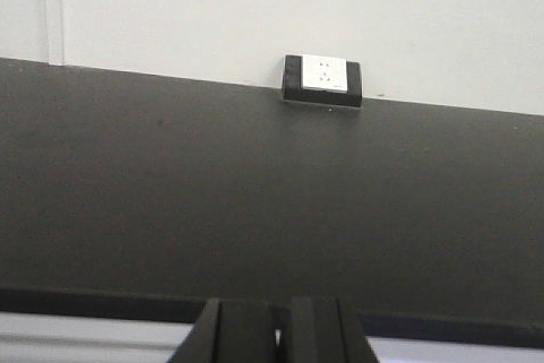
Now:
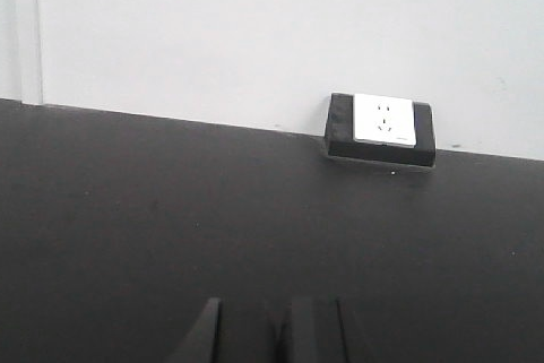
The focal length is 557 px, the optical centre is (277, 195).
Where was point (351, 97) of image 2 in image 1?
[300, 57]
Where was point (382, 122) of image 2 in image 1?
[323, 75]
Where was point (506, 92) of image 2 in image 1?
[415, 53]
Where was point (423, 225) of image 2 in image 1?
[346, 136]
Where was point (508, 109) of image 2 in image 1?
[418, 66]
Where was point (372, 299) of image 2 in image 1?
[305, 167]
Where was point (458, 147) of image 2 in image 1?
[382, 96]
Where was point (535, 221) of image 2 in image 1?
[426, 136]
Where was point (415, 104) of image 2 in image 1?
[348, 62]
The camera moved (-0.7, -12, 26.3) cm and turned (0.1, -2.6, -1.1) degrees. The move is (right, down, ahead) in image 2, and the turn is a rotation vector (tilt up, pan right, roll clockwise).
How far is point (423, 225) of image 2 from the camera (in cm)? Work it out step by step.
Match in image 1: (346, 136)
Lens distortion: small
Corrected for the turn = (346, 136) rotated by (-0.1, 2.6, 1.1) degrees = (373, 138)
Disparity in y = 138 - 225 = -87 px
Pixels from centre = 138 - 195 = -57 px
Depth = (focal length * move down - pixels from centre * move ahead) / disparity = (557 * (-12) - (-57) * 26.3) / (-87) = (-6684 - (-1499.1)) / (-87) = -5184.9 / (-87) = 59.6 cm
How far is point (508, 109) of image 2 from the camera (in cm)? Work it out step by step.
Match in image 1: (418, 66)
Lens distortion: small
Corrected for the turn = (418, 66) rotated by (-0.1, 2.6, 1.1) degrees = (448, 68)
Disparity in x = 448 - 508 = -60 px
Pixels from centre = 448 - 277 = 171 px
Depth = (focal length * move right - pixels from centre * move ahead) / disparity = (557 * (-0.7) - 171 * 26.3) / (-60) = (-389.9 - 4497.3) / (-60) = -4887.2 / (-60) = 81.5 cm
